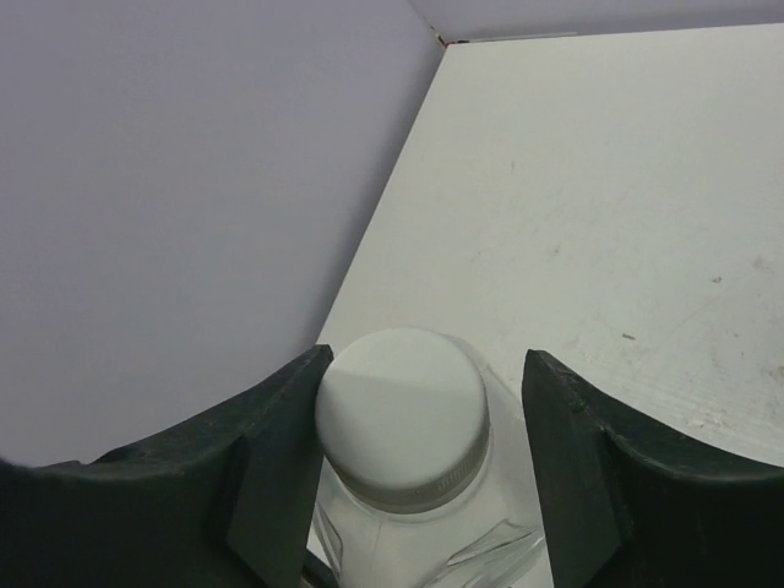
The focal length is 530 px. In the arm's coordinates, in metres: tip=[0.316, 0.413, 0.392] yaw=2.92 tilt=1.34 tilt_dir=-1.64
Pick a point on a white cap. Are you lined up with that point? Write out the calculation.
White cap: at (403, 403)
Going straight down, the gripper lands at: (426, 358)
Gap right in the image ≈ 0.005 m (measured in the arm's xy plane; from this camera angle, the point appears left of the landing spot)
Gap up in the image ≈ -0.017 m
Image right, in the arm's axes = (cos(yaw), sin(yaw)) = (cos(2.92), sin(2.92)) = (-0.976, 0.220)
Image up, in the arm's axes = (-sin(yaw), cos(yaw)) = (-0.220, -0.976)
Move = gap right · image right + gap up · image up = 0.005 · (-0.976, 0.220) + (-0.017) · (-0.220, -0.976) = (-0.001, 0.018) m
Goal = tip + move = (0.316, 0.413) + (-0.001, 0.018) = (0.315, 0.431) m
Length of the move = √((-0.001)² + 0.018²) = 0.018 m
Lined up (within 0.02 m)? 0.018 < 0.02, so yes
